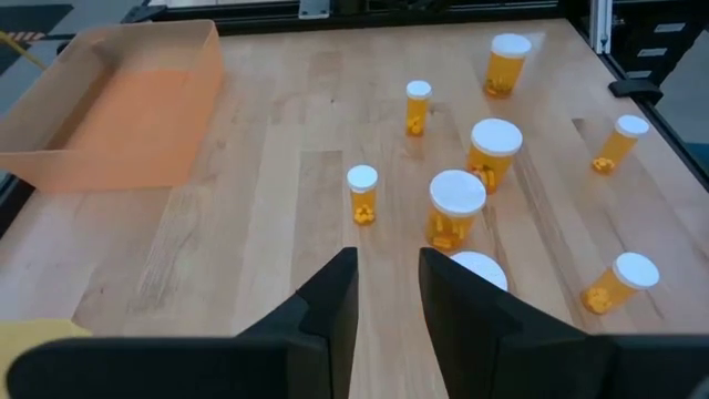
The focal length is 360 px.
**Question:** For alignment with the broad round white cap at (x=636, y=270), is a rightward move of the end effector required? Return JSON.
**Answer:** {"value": true}

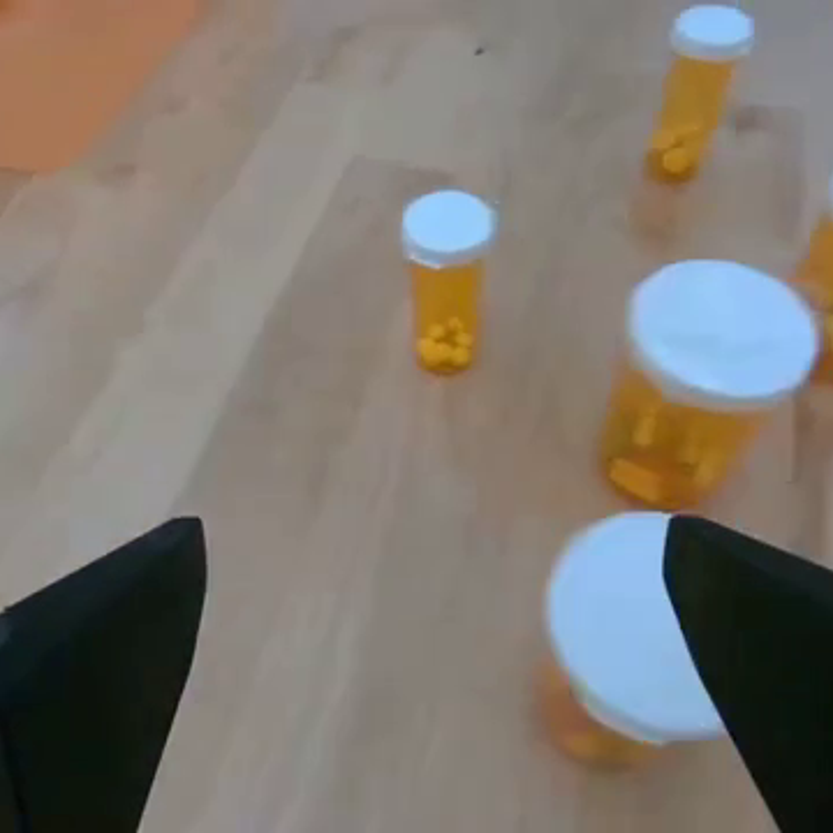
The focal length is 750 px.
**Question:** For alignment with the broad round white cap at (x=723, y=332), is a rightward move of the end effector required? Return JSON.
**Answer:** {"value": true}

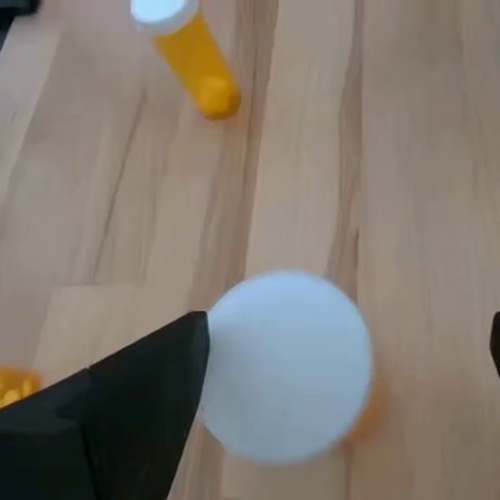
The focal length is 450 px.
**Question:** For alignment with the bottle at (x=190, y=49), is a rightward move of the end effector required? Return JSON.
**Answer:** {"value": false}

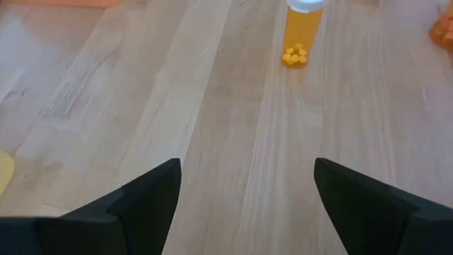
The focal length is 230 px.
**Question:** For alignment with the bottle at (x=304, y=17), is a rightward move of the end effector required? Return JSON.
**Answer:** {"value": true}

